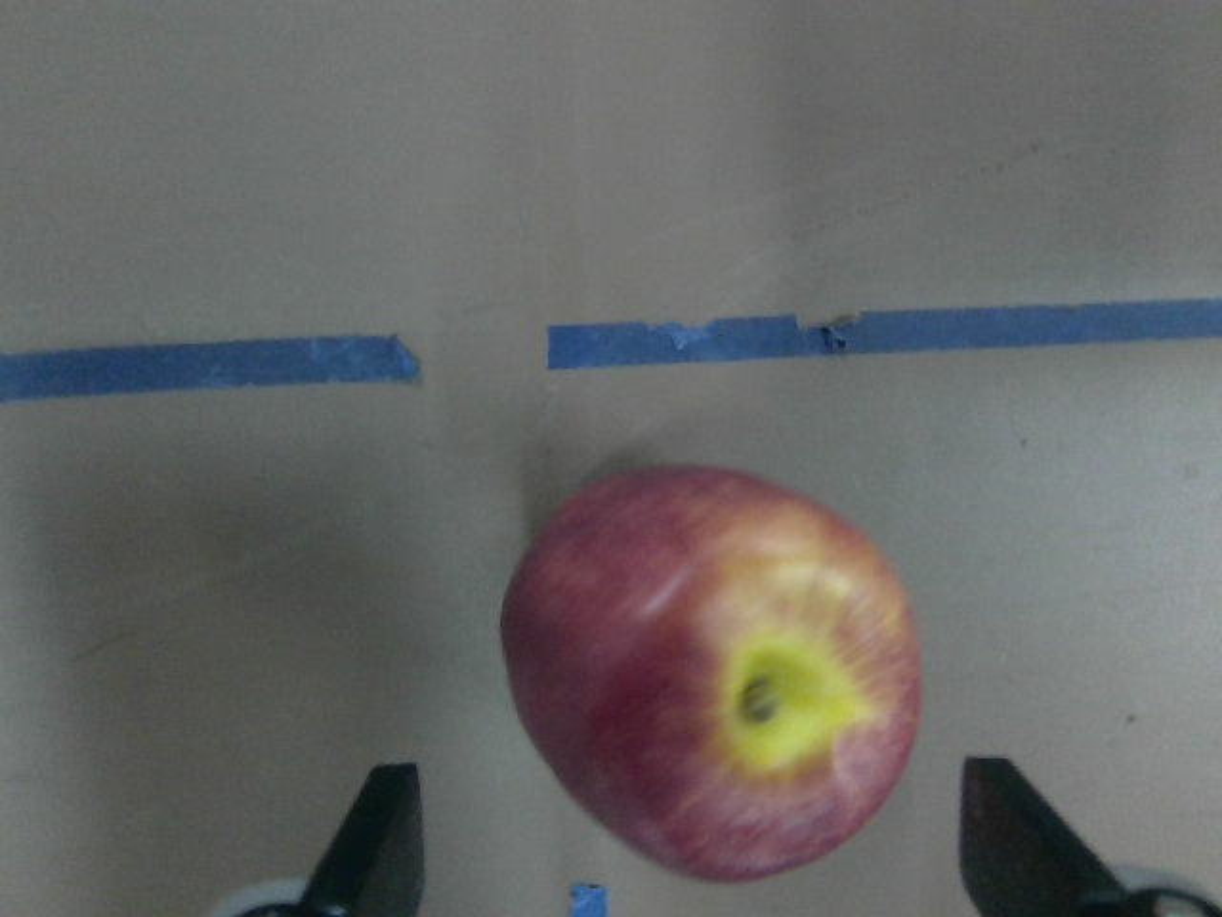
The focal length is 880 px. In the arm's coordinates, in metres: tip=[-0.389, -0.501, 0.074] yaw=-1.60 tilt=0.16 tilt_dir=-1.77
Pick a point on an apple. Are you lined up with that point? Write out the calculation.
Apple: pixel (697, 725)
Going straight down, the gripper lands at: (654, 717)
Offset right in the image: about 0.009 m
Offset up in the image: about -0.002 m
Image right, in the arm's axes = (cos(yaw), sin(yaw)) = (cos(-1.60), sin(-1.60)) = (-0.029, -1.000)
Image up, in the arm's axes = (-sin(yaw), cos(yaw)) = (1.000, -0.029)
Move = offset right * image right + offset up * image up = 0.009 * (-0.029, -1.000) + (-0.002) * (1.000, -0.029) = (-0.002, -0.009) m
New position = tip + move = (-0.389, -0.501) + (-0.002, -0.009) = (-0.391, -0.510) m
Distance to move = sqrt((-0.002)^2 + (-0.009)^2) = 0.009 m
Lined up (within 0.02 m)? 0.009 < 0.02, so yes
